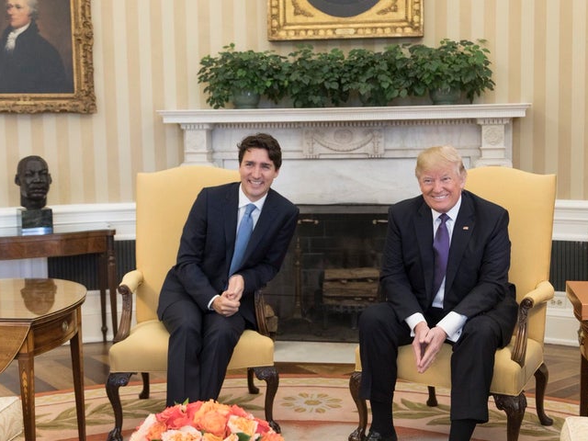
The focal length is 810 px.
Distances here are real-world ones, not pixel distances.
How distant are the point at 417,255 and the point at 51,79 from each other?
330cm

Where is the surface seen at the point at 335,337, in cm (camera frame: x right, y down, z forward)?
(28, 79, 548)

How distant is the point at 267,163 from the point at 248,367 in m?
0.91

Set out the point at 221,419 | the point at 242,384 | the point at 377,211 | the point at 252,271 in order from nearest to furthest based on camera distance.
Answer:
the point at 221,419, the point at 252,271, the point at 242,384, the point at 377,211

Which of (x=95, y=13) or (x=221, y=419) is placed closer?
(x=221, y=419)

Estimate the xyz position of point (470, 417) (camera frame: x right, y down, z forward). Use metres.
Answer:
(0.66, 0.74, 3.02)

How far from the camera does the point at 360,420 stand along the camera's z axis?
3.47 meters

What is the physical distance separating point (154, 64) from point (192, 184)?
6.70ft

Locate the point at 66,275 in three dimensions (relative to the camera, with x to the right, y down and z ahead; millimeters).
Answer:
(-1604, 386, 5729)

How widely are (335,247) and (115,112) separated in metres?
1.86

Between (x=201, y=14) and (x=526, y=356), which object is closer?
(x=526, y=356)

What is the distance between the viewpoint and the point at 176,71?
227 inches

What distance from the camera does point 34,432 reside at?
3012mm

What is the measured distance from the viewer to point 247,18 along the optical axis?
5.71 metres

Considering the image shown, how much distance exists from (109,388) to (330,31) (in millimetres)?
3085

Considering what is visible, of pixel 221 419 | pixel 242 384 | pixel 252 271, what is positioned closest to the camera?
pixel 221 419

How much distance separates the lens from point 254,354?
3.47 m

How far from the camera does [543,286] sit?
3435 millimetres

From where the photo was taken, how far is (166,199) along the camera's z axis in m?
4.01

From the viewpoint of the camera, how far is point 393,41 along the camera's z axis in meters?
5.59

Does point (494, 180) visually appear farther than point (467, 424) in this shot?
Yes

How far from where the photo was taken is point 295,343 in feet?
17.9

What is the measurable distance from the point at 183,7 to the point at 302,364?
104 inches
